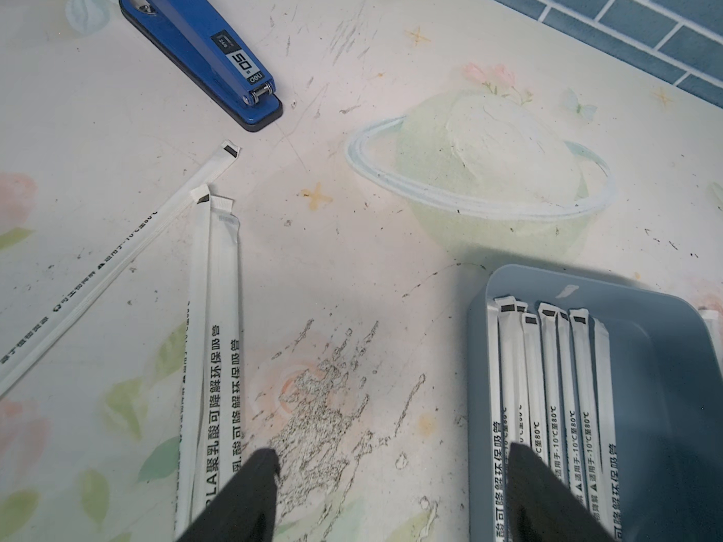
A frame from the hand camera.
Gripper vs the blue-grey storage tray located at x=685, y=489 in the camera picture: move up or move down to point straight at it? Tell me briefly. Down from the camera's view.
Give the fingertip-relative position of the blue-and-black stapler located at x=162, y=3, gripper frame. Answer in centimeters. Tell me briefly. Looks like 16.0 cm left, 12.5 cm up and 22.9 cm forward.
lateral offset of the blue-grey storage tray located at x=685, y=489 from the gripper fingers? Answer in centimeters. Tell me briefly. Around 21.3 cm right.
Camera-to-blue-grey storage tray located at x=685, y=489 range? Answer in centimeters. Answer in a sentence. Its depth is about 24.8 cm.
